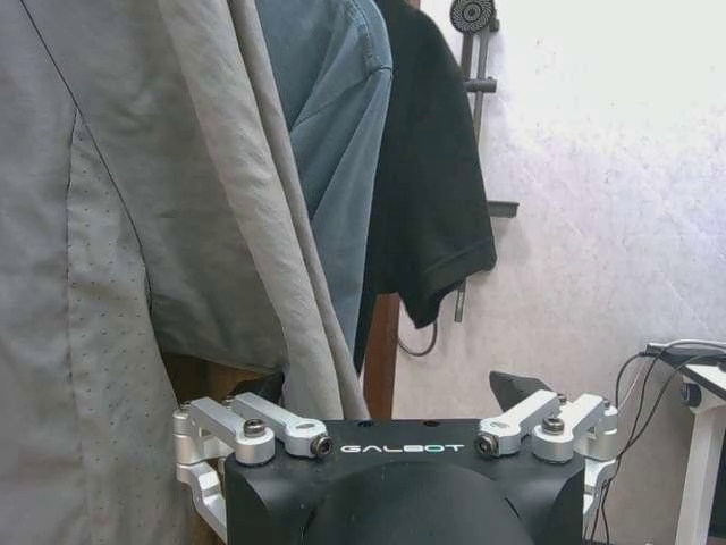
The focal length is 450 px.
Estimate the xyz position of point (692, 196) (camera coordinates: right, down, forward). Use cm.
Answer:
(94.3, -23.5, 126.9)

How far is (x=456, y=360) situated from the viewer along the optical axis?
144.6 centimetres

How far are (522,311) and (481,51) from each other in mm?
787

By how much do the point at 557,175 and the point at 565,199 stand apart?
2.97 inches

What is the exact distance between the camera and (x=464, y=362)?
1.442 meters

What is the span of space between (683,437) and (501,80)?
1.181m

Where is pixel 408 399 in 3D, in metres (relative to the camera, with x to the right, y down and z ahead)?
(0.149, 0.402, 1.488)

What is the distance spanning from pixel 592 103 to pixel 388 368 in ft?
3.611

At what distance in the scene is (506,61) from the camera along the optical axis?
4.346 feet

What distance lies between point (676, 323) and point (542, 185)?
0.567 metres

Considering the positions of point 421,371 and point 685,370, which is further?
point 421,371

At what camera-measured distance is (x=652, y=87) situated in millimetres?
1259

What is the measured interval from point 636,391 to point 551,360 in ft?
0.825

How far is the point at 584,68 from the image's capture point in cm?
128.7

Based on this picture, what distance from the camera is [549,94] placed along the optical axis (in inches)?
51.64

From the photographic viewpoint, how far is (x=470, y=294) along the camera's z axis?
1417 millimetres

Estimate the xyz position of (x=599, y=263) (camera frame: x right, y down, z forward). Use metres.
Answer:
(0.708, -0.044, 1.335)

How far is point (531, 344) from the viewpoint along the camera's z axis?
1397mm

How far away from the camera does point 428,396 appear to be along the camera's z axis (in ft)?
4.844
